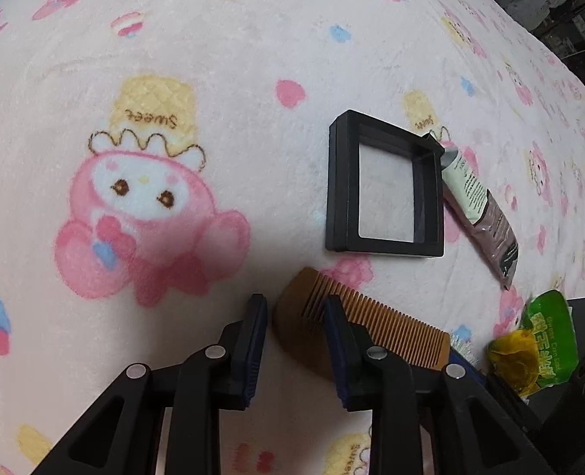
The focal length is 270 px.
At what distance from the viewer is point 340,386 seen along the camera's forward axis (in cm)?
7.2

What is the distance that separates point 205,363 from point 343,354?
0.043 meters

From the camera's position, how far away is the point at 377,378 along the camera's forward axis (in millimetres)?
67

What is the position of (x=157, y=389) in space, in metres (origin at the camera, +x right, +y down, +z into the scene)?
(-0.041, 0.046, 0.063)

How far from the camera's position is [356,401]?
63 millimetres

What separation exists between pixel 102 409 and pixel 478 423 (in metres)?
0.107

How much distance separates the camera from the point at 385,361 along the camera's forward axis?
0.232ft

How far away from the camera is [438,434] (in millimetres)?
49

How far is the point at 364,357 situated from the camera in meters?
0.073

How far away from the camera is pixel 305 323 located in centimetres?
12.1

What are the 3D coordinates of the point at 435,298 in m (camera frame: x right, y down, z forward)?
(0.101, 0.043, 0.163)

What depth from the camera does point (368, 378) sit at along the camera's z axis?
0.224 feet

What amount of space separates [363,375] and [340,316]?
0.108 feet

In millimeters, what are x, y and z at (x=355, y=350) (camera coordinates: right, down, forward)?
(20, 37, 79)

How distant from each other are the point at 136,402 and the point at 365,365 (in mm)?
68

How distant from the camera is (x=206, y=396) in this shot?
5.8cm

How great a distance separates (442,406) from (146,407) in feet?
0.277

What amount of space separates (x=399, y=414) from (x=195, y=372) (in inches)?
2.26
